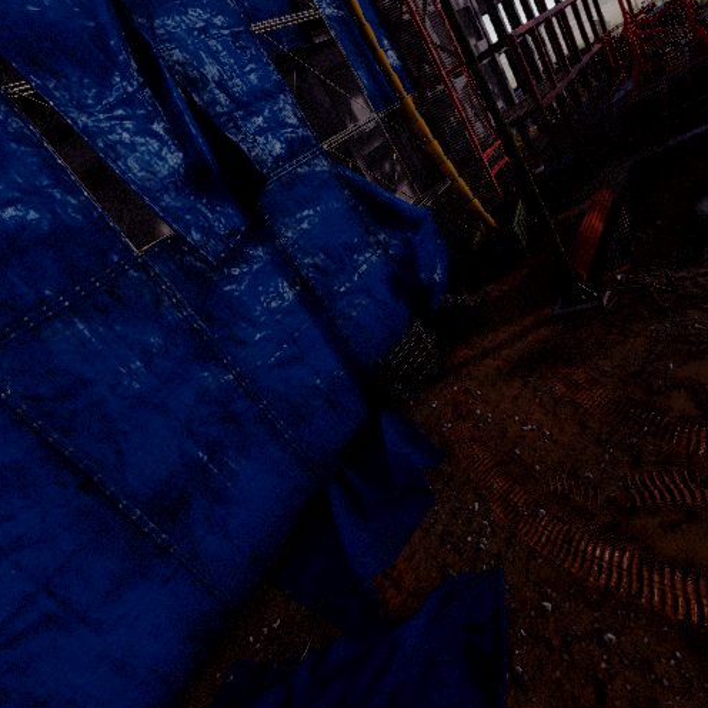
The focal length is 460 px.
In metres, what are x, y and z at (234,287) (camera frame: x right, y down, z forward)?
(-3.26, -1.81, 12.65)

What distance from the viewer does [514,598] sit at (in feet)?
24.5

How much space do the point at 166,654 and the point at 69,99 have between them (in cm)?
1232

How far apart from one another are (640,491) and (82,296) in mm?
11656

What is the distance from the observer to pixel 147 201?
11.1 metres

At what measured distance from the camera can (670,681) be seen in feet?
18.4

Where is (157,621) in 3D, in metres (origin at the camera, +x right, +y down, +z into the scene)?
(-4.24, 5.79, 9.90)

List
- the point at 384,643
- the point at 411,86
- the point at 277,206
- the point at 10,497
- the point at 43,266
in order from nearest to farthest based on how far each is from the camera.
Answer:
1. the point at 384,643
2. the point at 10,497
3. the point at 43,266
4. the point at 277,206
5. the point at 411,86

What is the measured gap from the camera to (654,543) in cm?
698

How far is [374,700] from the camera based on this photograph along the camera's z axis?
7.30m

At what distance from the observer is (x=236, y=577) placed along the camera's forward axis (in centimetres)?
1123

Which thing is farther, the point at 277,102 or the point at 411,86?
the point at 411,86

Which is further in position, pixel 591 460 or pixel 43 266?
pixel 43 266

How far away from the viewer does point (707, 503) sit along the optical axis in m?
6.93

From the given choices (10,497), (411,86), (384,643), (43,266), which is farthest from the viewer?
(411,86)

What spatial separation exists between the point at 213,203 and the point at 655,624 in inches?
492

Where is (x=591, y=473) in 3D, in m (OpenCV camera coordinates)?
(4.57, 2.30, 8.62)

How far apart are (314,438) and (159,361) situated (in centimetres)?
494

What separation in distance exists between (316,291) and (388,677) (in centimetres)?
1041

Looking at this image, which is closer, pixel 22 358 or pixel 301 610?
pixel 22 358

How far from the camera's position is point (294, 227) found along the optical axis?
14.5 metres

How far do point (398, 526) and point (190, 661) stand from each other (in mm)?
5533

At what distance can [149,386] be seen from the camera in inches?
420
